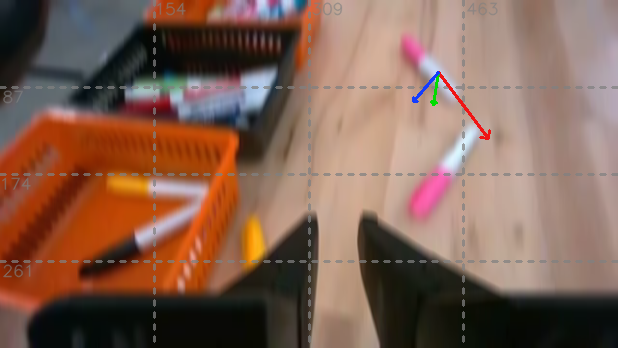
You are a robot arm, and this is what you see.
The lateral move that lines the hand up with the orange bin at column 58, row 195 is 19.4 cm left.
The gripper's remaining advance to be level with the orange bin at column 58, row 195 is 11.0 cm.
